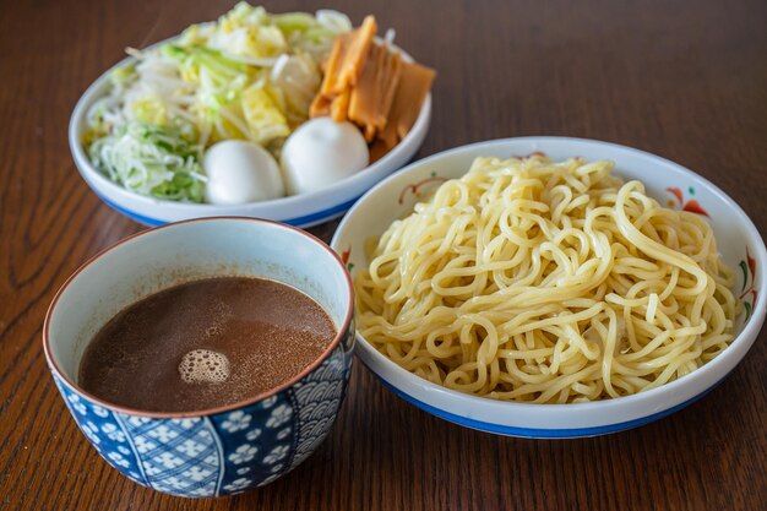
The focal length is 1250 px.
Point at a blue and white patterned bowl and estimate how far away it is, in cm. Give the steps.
Location: (222, 429)
Edge pixels: (45, 348), (349, 365)
Apparent span = √((349 - 45)² + (365 - 348)²) = 304 px
Physical span ≈ 13.3 cm
Distance = focal length · physical span / apparent span = 1250 · 13.3 / 304 = 54.7 cm
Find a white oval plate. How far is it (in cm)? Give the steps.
Location: (255, 210)
Edge pixels: (81, 173), (404, 163)
Apparent span = √((404 - 81)² + (173 - 163)²) = 323 px
Physical span ≈ 18.8 cm
Distance = focal length · physical span / apparent span = 1250 · 18.8 / 323 = 72.8 cm
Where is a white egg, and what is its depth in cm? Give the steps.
Location: (322, 155)
Edge pixels: (283, 172), (362, 136)
Apparent span = √((362 - 283)² + (172 - 136)²) = 87 px
Physical span ≈ 5.2 cm
Distance = focal length · physical span / apparent span = 1250 · 5.2 / 87 = 74.7 cm
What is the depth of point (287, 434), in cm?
53.6
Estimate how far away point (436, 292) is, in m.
0.628
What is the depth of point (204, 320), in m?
0.578
